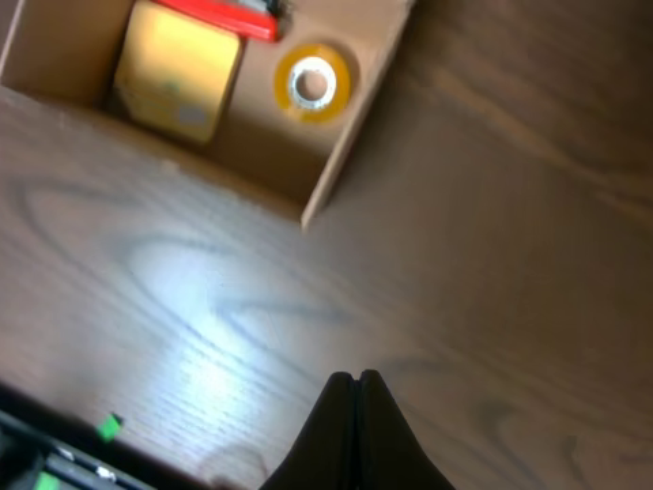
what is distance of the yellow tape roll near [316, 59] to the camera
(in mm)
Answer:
314
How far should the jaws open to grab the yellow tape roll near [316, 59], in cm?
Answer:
5.4
